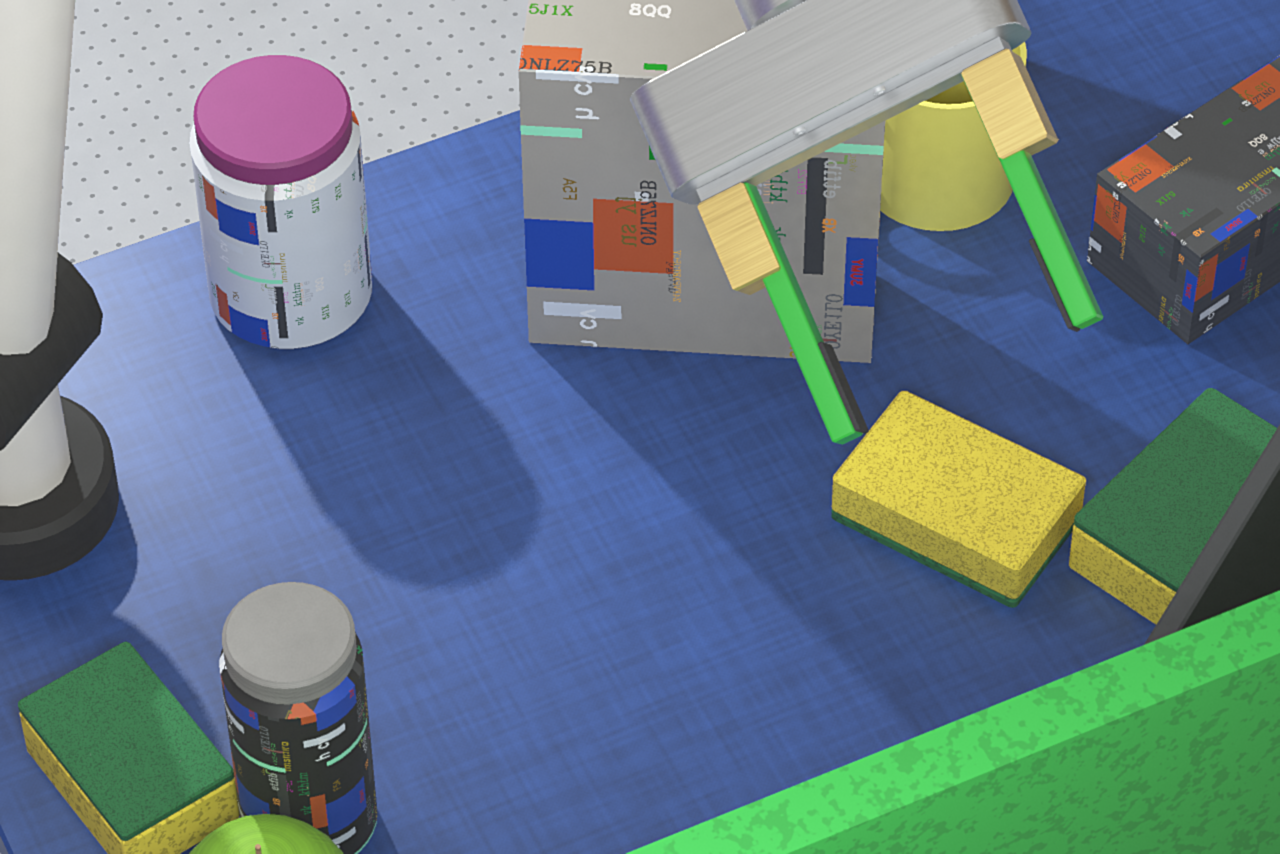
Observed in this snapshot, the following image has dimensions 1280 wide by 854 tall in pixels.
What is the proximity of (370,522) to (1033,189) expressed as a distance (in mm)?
529

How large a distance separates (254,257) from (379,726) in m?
0.242

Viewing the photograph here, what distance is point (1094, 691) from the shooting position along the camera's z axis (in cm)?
124.4

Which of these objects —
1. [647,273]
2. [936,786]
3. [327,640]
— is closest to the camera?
[936,786]

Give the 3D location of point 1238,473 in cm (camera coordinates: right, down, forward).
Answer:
(27.8, 2.2, 196.1)

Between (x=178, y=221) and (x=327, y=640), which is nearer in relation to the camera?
(x=327, y=640)

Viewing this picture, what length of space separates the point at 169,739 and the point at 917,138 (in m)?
0.483

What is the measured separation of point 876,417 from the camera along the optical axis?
2033 mm

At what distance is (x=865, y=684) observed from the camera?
193.2 centimetres

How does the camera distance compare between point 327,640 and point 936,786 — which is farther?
point 327,640

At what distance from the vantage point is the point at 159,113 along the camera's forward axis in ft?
10.213

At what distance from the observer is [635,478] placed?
2.009m

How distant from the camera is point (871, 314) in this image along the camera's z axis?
202.6 cm

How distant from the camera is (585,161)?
1.959 metres

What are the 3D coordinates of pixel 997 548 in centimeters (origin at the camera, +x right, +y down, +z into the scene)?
(16.4, 5.6, 194.1)

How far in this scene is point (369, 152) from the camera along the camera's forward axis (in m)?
3.087

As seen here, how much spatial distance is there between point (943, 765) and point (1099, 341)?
85.8cm
